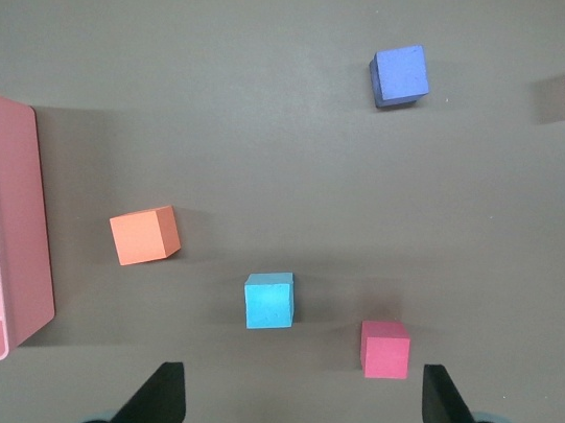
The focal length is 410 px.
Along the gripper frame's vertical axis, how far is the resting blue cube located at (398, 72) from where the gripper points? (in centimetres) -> 21.4 cm up
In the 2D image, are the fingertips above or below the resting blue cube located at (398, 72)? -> below
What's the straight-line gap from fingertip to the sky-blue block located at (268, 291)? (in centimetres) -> 37.2 cm
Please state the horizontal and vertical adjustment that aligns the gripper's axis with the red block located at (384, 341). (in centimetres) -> 8.2 cm to the right and 13.3 cm down
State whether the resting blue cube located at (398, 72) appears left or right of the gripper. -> right
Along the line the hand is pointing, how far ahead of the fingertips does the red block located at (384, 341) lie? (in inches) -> 14.6 in
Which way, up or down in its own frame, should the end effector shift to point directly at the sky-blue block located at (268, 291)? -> down
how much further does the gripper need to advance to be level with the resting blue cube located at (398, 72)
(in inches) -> 13.9 in
